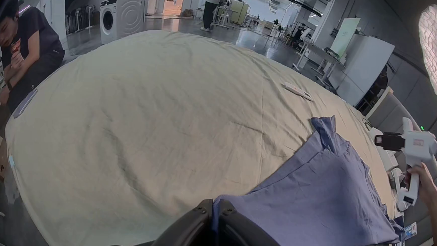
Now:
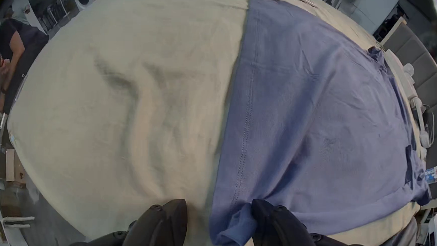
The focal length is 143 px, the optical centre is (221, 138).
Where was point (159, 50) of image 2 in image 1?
[186, 181]
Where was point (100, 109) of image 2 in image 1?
[138, 226]
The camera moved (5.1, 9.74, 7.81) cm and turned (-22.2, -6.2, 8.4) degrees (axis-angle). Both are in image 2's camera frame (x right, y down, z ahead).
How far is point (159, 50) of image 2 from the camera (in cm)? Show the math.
Same point in image 1: (186, 181)
Lens distortion: too large to triangulate
Depth by eye: about 14.6 cm
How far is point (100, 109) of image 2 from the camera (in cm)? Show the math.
Same point in image 1: (138, 226)
Lens distortion: too large to triangulate
Depth by eye: about 11.7 cm
